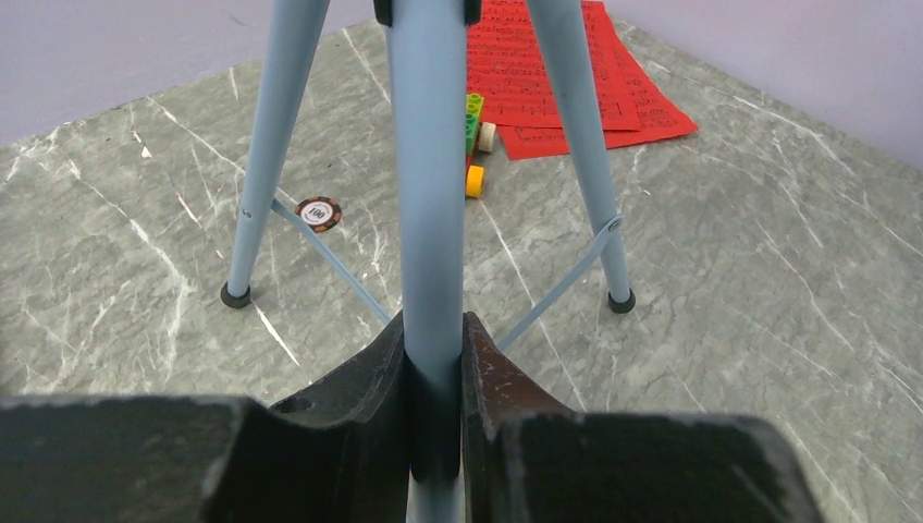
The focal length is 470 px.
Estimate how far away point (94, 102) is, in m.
0.469
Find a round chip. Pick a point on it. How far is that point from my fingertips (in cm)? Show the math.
Where the fingertips would meet: at (440, 320), depth ≈ 14.9 cm
Round chip: at (318, 209), depth ≈ 40.7 cm
Forward = object depth - fingertip depth = 40.7 - 14.9 = 25.8 cm
Right of the fingertips ≈ -11.7 cm
Down from the fingertips ≈ -6.5 cm
Total distance = sqrt(forward^2 + right^2 + down^2) = sqrt(25.8^2 + (-11.7)^2 + (-6.5)^2) = 29.1 cm
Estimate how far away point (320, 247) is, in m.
0.378
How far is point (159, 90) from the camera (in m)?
0.500
